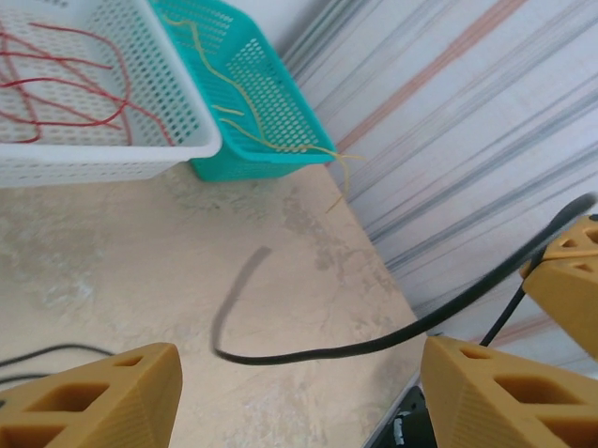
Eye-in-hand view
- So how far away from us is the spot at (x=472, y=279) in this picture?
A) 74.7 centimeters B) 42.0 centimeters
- A
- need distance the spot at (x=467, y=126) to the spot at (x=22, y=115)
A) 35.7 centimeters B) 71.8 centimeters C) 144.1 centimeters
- B
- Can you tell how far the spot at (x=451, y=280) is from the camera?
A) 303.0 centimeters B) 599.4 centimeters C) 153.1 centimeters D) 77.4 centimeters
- D
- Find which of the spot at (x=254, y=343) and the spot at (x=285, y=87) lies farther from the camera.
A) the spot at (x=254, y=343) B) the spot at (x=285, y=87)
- B
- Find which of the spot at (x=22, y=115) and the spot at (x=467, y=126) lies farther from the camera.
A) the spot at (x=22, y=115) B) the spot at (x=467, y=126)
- B
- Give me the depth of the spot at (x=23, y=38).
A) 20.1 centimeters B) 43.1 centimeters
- B
